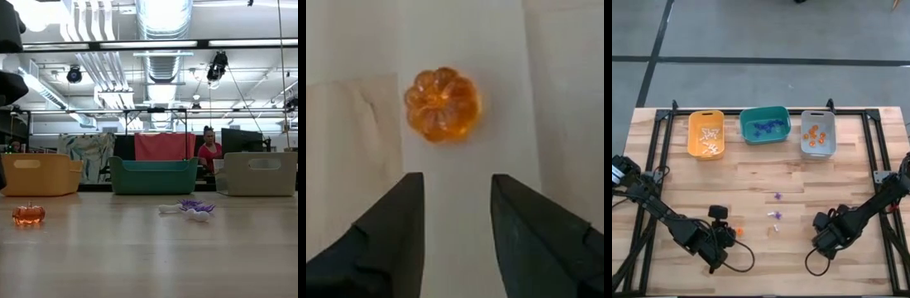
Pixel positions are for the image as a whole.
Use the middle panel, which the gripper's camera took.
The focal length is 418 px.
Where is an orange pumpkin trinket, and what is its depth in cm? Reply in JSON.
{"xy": [444, 104], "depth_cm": 12.8}
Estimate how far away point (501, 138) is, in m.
0.13
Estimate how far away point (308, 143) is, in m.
0.15
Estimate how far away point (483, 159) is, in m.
0.13
